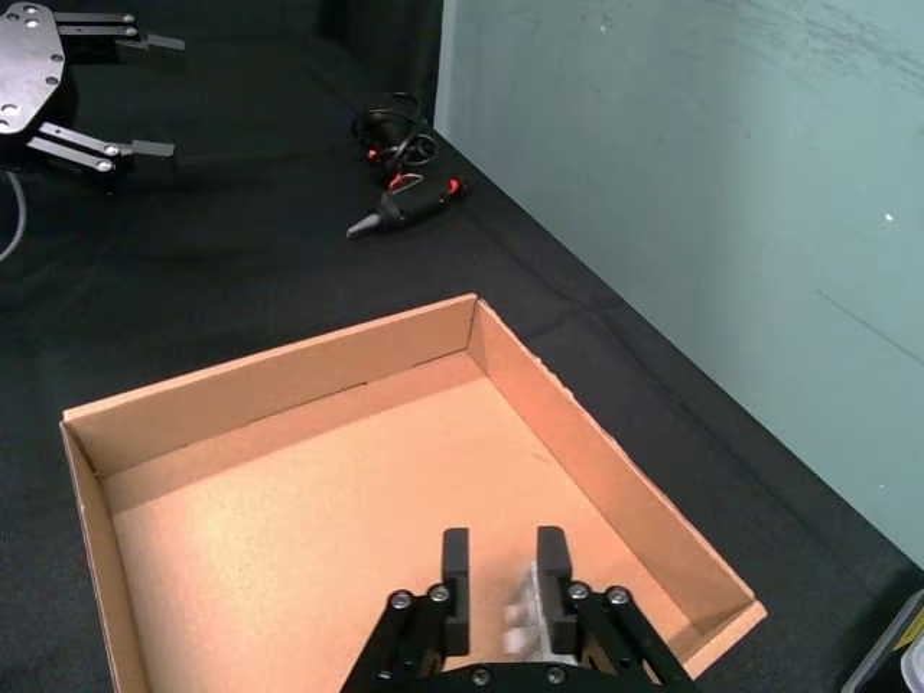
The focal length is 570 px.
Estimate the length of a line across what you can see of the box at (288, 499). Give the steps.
Physical size ≈ 22.5 cm
Endpoints: (80, 509), (650, 482)
Size in pixels = √((650 - 80)² + (509 - 482)²) = 571 px
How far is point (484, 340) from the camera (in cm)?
32.2
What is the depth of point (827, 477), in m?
0.60
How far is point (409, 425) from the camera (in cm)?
29.5
